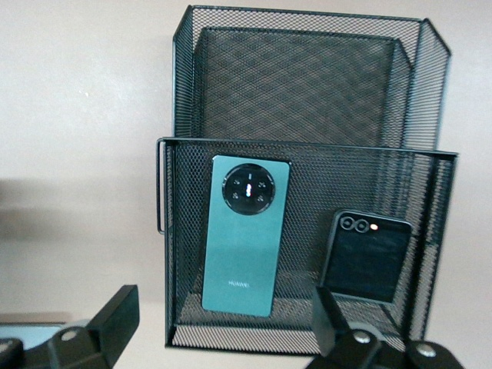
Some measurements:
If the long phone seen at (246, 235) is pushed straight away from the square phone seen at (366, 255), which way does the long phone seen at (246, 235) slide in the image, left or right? left
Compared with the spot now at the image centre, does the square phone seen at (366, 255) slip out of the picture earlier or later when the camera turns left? earlier
